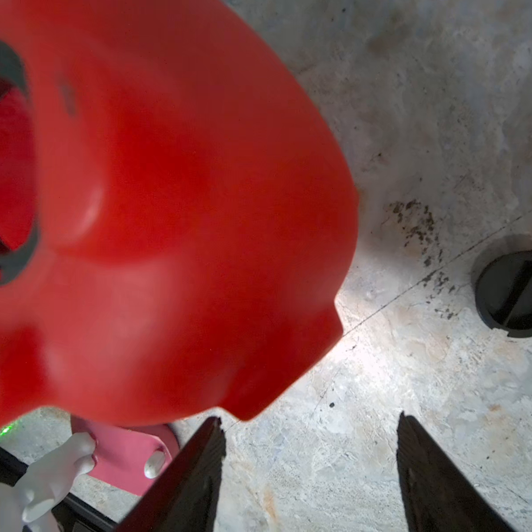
In your own frame, how far and which ways do you need to move to touch the black round cap in centimeters? The hand-frame displacement from the fingertips to the black round cap is 9.3 centimetres right, 2.1 centimetres up and 4.7 centimetres forward.
